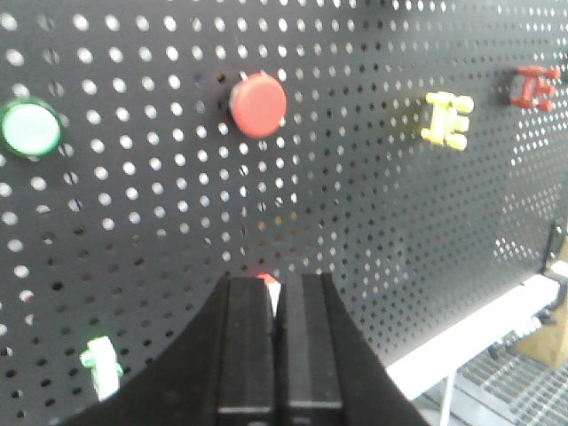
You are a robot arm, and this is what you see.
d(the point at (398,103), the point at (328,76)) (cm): 9
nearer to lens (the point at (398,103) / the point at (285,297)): point at (285,297)
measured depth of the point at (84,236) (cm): 26
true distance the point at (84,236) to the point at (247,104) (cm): 12
